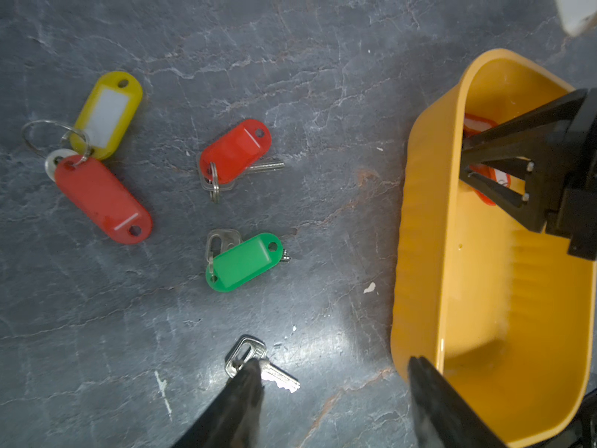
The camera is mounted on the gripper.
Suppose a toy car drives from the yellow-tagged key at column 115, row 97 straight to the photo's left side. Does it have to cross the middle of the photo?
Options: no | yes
no
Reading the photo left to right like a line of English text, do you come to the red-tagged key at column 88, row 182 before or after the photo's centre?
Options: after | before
before
